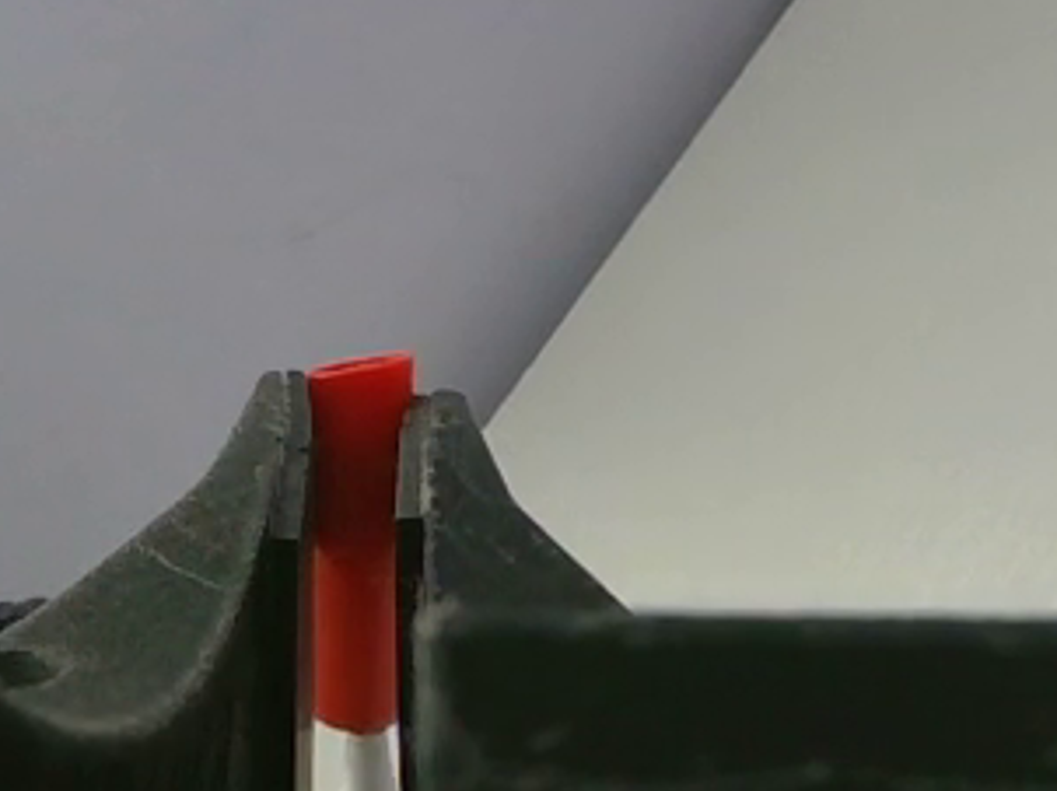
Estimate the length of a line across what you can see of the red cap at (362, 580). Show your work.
True size ≈ 4.2 cm
Opposite edges: (362, 362), (362, 729)
Size in the image = 729 - 362 = 367 px
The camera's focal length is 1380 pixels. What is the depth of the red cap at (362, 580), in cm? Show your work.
Depth = focal length × true size / size in the image = 1380 × 4.2 / 367 = 15.8 cm
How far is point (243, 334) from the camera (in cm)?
79.1
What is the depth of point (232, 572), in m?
0.093
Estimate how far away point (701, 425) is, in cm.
62.8
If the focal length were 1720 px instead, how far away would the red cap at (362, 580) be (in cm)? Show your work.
Depth = focal length × true size / size in the image = 1720 × 4.2 / 367 = 19.7 cm
